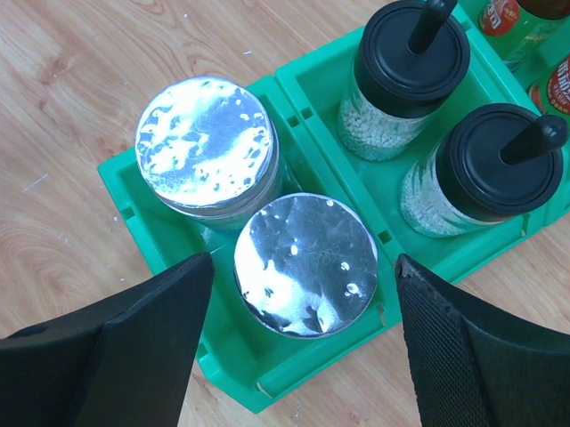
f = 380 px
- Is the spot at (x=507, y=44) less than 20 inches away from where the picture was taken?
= yep
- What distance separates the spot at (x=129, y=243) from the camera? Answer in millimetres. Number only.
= 307
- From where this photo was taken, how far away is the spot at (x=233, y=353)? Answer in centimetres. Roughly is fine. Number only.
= 25
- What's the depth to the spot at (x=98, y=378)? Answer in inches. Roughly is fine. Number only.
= 3
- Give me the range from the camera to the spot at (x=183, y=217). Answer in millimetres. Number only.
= 297
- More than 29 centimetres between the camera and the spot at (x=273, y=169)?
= nope
